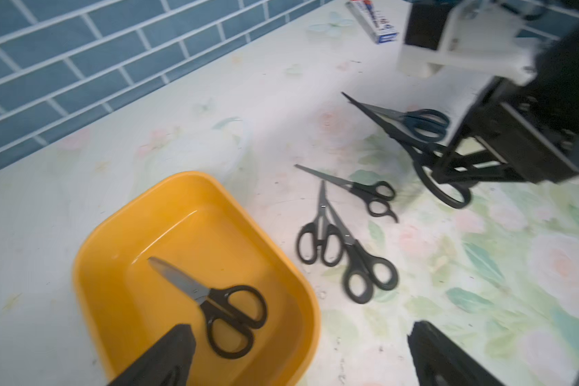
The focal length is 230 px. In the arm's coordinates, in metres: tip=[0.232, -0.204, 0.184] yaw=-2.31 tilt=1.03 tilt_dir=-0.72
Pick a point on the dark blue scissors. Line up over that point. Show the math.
Dark blue scissors: at (423, 121)
Going straight down, the gripper lands at: (306, 340)
Offset right in the image ≈ 0.194 m
Offset up in the image ≈ 0.282 m
Image right, in the arm's axes = (cos(yaw), sin(yaw)) = (cos(-2.31), sin(-2.31)) = (-0.674, -0.739)
Image up, in the arm's axes = (-sin(yaw), cos(yaw)) = (0.739, -0.674)
Move = offset right · image right + offset up · image up = 0.194 · (-0.674, -0.739) + 0.282 · (0.739, -0.674) = (0.078, -0.333) m
Target = tip + move = (0.232, -0.204) + (0.078, -0.333) = (0.310, -0.537) m
Distance to move = √(0.078² + (-0.333)²) = 0.342 m
Already lined up (within 0.02 m)? 0.342 ≥ 0.02, so no
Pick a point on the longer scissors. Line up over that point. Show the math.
Longer scissors: at (218, 309)
Going straight down, the gripper lands at: (306, 340)
Offset right in the image ≈ -0.096 m
Offset up in the image ≈ 0.027 m
Image right, in the arm's axes = (cos(yaw), sin(yaw)) = (cos(-2.31), sin(-2.31)) = (-0.674, -0.739)
Image up, in the arm's axes = (-sin(yaw), cos(yaw)) = (0.739, -0.674)
Move = offset right · image right + offset up · image up = -0.096 · (-0.674, -0.739) + 0.027 · (0.739, -0.674) = (0.085, 0.053) m
Target = tip + move = (0.232, -0.204) + (0.085, 0.053) = (0.317, -0.151) m
Distance to move = √(0.085² + 0.053²) = 0.100 m
Already lined up (within 0.02 m)? 0.100 ≥ 0.02, so no
